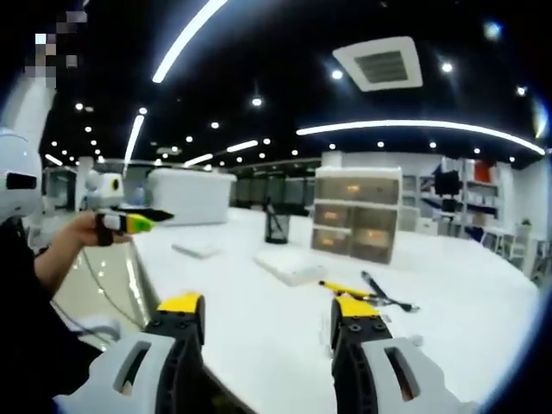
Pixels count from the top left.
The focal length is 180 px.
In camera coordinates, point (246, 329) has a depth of 17.2 centimetres.
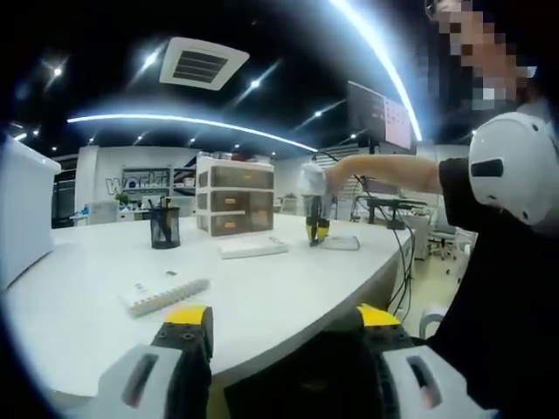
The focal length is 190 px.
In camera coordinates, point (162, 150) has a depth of 428.4 centimetres.
